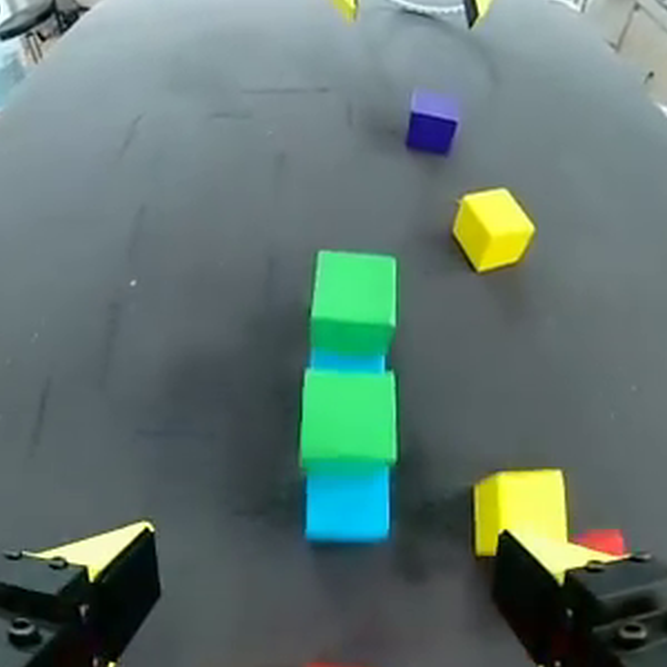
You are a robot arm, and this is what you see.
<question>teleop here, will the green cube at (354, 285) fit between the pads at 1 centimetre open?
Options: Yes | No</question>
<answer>No</answer>
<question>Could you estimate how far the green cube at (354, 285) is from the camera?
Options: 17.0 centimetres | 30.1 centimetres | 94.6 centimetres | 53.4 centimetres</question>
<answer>17.0 centimetres</answer>
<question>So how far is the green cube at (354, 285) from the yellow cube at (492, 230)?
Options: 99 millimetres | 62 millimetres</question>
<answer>99 millimetres</answer>
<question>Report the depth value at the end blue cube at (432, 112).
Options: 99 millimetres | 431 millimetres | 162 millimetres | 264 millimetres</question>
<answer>264 millimetres</answer>
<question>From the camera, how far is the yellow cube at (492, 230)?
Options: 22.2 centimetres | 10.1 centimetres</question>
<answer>22.2 centimetres</answer>
